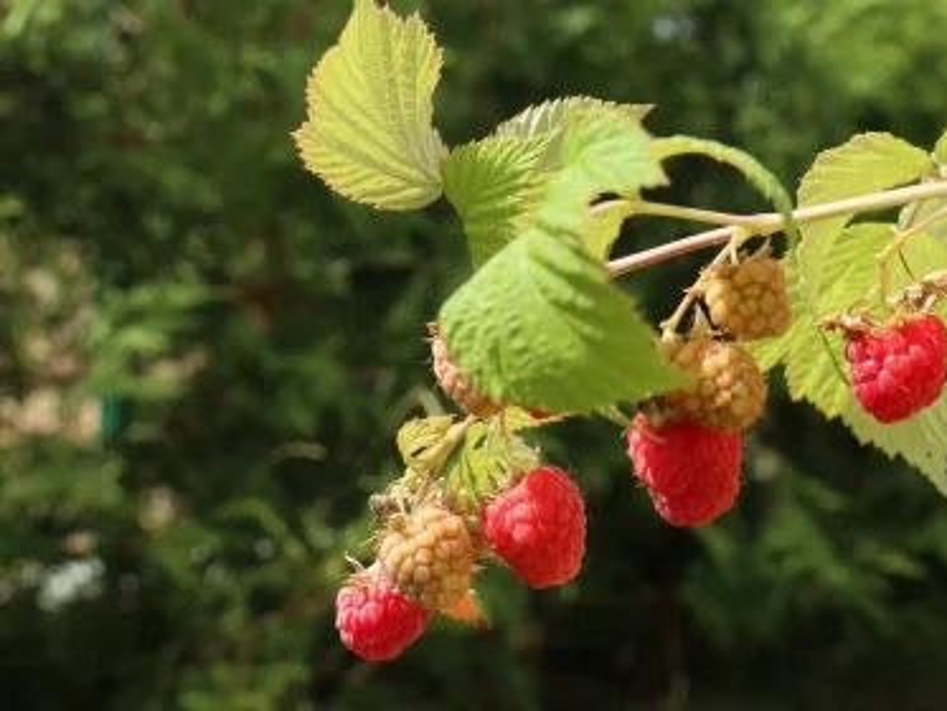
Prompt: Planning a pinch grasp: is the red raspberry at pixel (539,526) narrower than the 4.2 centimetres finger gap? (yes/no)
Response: yes

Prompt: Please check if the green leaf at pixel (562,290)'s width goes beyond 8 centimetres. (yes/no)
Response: no

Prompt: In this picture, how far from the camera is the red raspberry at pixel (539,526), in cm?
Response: 38.5 centimetres

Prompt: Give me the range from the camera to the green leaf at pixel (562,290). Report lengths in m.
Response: 0.348 metres

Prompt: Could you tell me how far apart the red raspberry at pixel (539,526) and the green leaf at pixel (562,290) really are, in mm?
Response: 54 millimetres

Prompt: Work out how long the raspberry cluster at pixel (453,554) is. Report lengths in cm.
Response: 4.8 centimetres

